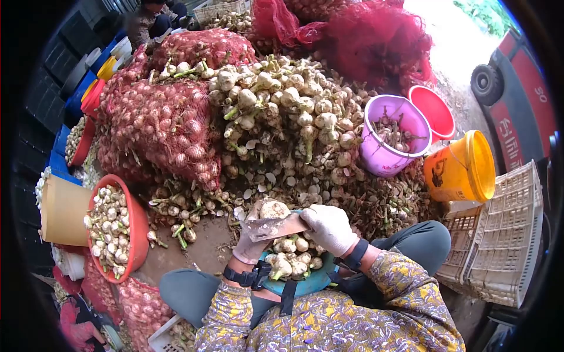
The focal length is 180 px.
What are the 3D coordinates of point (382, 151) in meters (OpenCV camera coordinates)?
(0.308, -0.084, 0.524)

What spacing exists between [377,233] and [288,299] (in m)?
0.466

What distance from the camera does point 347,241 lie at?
0.325 metres

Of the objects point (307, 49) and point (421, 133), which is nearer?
point (421, 133)

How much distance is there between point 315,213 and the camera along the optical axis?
335mm

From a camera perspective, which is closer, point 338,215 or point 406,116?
point 338,215

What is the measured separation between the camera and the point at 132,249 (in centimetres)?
51.1

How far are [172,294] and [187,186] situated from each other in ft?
1.386

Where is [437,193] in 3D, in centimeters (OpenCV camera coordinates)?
(65.7, 6.7, 58.6)

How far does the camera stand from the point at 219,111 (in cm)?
53.8

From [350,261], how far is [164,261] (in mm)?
855

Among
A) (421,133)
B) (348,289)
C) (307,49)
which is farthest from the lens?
(307,49)

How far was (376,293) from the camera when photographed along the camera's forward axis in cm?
33.6

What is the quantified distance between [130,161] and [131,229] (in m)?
0.326

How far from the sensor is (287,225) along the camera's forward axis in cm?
33.0

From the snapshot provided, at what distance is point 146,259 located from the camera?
669mm

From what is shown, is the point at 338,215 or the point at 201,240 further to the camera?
the point at 201,240

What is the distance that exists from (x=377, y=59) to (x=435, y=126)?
19.85 inches

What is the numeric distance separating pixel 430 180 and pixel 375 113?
0.395m

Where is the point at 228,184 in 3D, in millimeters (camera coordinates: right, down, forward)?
(-251, 27, 745)

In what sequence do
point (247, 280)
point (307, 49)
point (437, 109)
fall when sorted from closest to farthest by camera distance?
1. point (247, 280)
2. point (437, 109)
3. point (307, 49)

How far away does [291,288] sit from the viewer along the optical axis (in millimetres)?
401

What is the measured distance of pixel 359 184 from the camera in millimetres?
686
